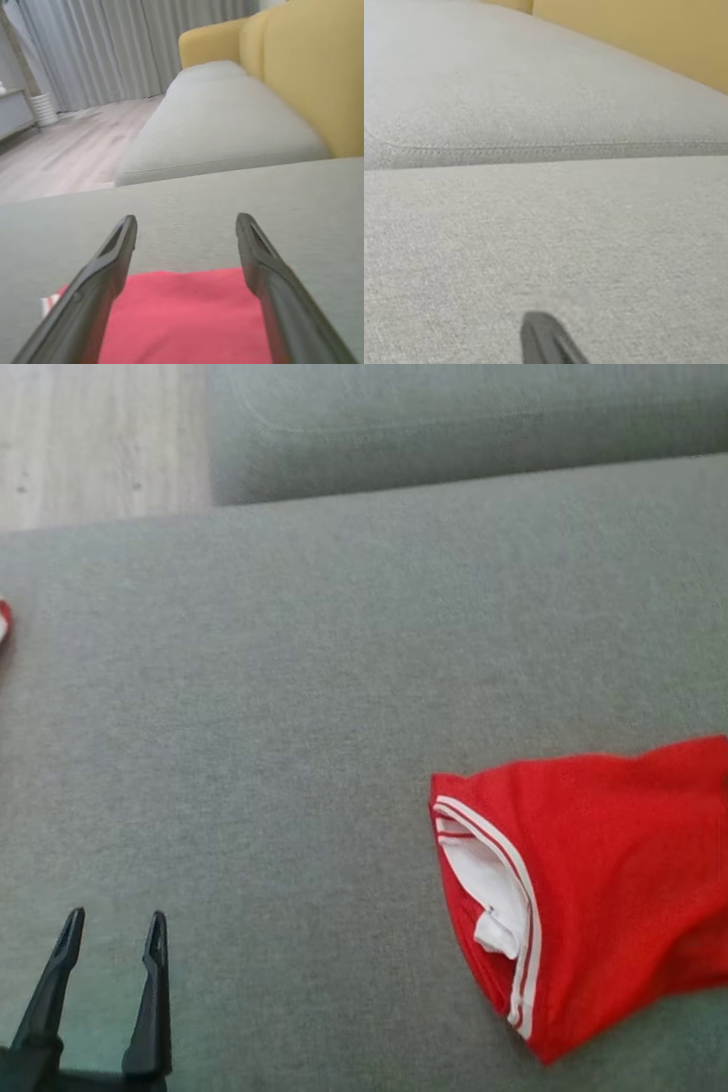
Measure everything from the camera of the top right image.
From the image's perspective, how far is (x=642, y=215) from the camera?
1.263ft

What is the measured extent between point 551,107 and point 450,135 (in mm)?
139

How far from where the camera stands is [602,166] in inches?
19.18

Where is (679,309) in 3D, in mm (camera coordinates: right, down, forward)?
(61, 60, 290)

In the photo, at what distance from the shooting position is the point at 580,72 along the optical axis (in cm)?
87.4

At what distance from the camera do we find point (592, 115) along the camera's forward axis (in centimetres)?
74.3

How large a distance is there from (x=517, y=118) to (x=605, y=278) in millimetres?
422

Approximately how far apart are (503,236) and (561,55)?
2.214 feet

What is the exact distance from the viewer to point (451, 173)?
0.43 m

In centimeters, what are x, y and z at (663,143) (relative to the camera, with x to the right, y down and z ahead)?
(13.0, -4.0, 75.3)

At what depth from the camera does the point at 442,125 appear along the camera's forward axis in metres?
0.67

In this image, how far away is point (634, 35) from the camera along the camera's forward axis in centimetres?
126.3

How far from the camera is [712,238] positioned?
0.36m

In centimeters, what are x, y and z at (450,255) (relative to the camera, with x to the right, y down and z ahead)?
(-4.8, 3.8, 30.7)

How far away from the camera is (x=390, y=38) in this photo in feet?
3.30

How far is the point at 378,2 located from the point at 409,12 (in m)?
0.21
